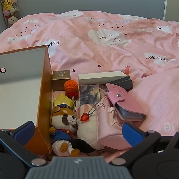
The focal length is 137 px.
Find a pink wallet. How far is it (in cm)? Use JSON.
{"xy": [123, 102], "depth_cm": 26.7}
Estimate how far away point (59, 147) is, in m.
0.25
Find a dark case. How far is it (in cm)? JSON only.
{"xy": [121, 82], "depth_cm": 34.6}
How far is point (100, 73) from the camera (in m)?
0.45
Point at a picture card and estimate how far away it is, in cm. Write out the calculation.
Location: (90, 95)
Opposite edges: (79, 95), (99, 94)
Apparent size = √((99 - 79)² + (95 - 94)²) = 20 px
Real size ≈ 5.6 cm
Depth = focal length · real size / apparent size = 137 · 5.6 / 20 = 38.4 cm
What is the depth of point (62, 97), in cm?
37.6
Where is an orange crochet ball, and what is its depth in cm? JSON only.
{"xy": [71, 86], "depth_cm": 38.3}
